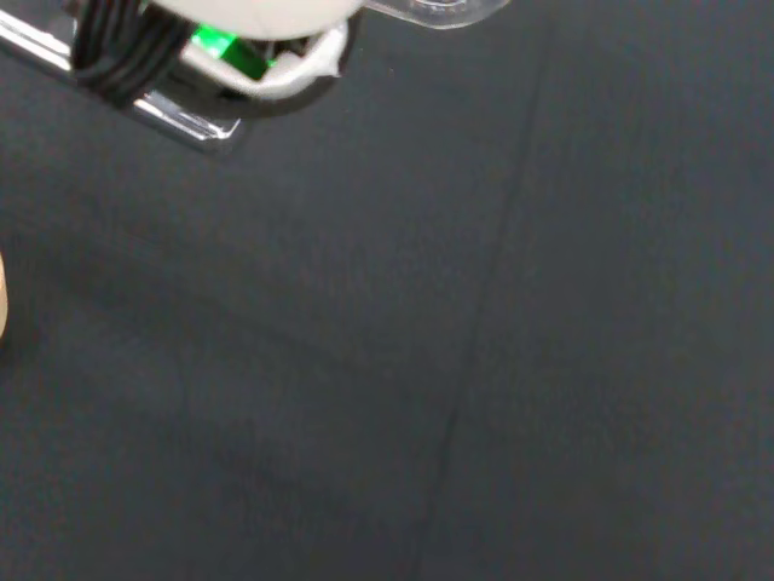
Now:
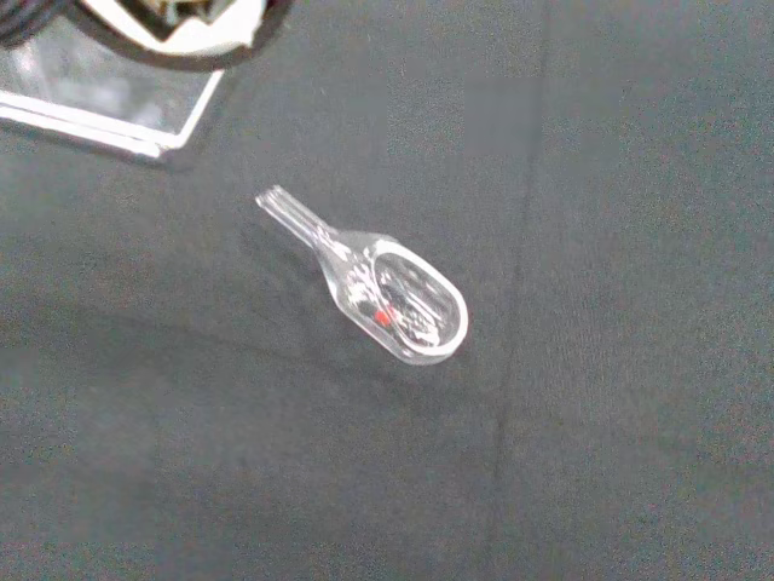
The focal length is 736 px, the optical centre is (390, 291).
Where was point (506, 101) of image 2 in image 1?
[495, 150]
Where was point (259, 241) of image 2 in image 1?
[282, 236]
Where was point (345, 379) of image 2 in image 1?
[338, 368]
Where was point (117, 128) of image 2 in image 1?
[173, 107]
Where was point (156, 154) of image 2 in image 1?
[204, 138]
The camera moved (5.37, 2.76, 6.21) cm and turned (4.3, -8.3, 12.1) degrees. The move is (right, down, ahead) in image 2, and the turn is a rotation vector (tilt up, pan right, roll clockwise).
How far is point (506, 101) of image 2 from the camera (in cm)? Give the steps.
In image 1: (495, 150)
Lens distortion: small
Corrected for the turn = (495, 150) rotated by (-4.3, 8.3, -12.1) degrees = (577, 173)
Parallax in y = 173 - 101 = 72 px
Pixels from centre = 173 - 291 = -118 px
Depth = (focal length * move down - pixels from centre * move ahead) / parallax = (736 * 2.76 - (-118) * 6.21) / 72 = (2031.36 - (-732.78)) / 72 = 2764.14 / 72 = 38.4 cm
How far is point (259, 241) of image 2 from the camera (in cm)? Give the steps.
In image 1: (282, 236)
Lens distortion: small
Corrected for the turn = (282, 236) rotated by (-4.3, 8.3, -12.1) degrees = (386, 304)
Parallax in x = 386 - 259 = 127 px
Pixels from centre = 386 - 390 = -4 px
Depth = (focal length * move right - pixels from centre * move ahead) / parallax = (736 * 5.37 - (-4) * 6.21) / 127 = (3952.32 - (-24.84)) / 127 = 3977.16 / 127 = 31.3 cm
